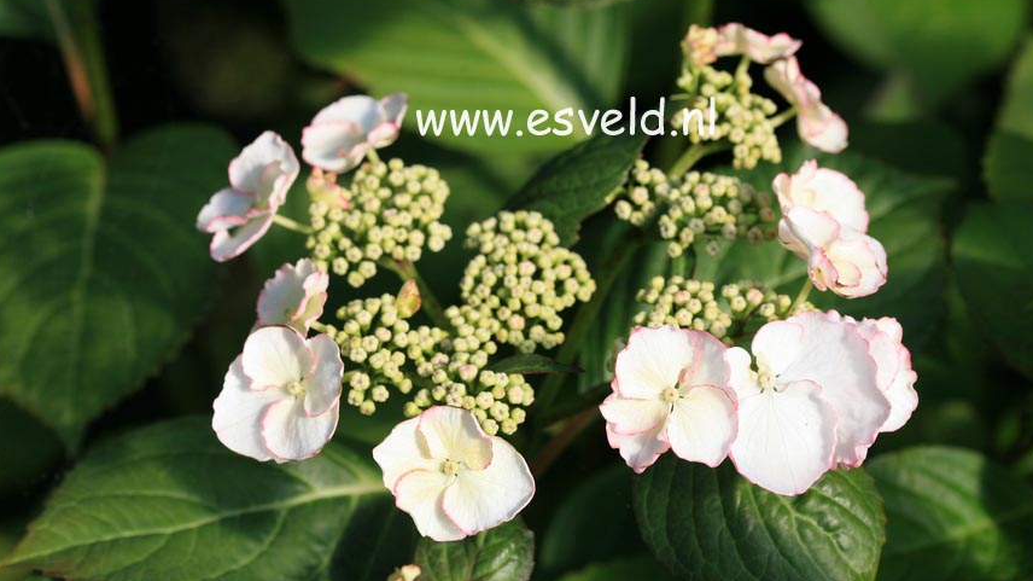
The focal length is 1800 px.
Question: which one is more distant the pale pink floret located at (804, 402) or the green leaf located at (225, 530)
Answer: My answer is the green leaf.

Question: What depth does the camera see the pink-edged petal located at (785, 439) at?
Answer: Roughly 0.428 metres from the viewpoint.

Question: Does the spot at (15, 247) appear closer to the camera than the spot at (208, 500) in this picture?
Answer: nope

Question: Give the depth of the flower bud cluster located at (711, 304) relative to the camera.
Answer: That's 0.443 metres.

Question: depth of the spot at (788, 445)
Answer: About 0.427 metres from the camera.

